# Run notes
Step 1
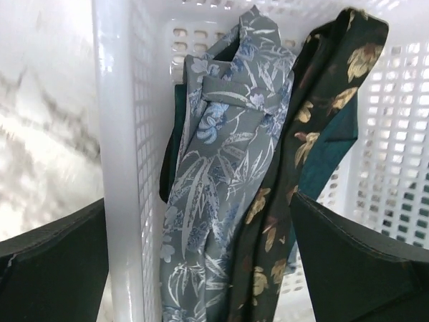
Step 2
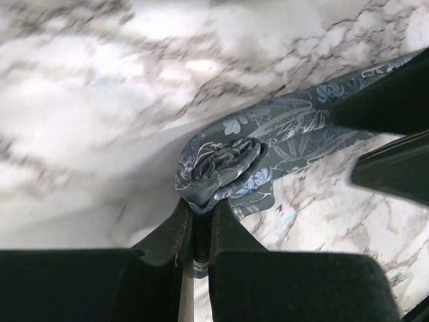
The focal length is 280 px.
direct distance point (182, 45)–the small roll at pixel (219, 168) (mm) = 77
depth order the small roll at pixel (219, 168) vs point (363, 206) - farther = point (363, 206)
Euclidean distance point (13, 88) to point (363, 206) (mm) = 288
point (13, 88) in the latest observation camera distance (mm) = 130
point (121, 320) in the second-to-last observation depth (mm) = 127
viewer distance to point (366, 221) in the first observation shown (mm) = 266
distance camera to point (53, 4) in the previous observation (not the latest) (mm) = 188
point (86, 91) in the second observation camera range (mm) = 144
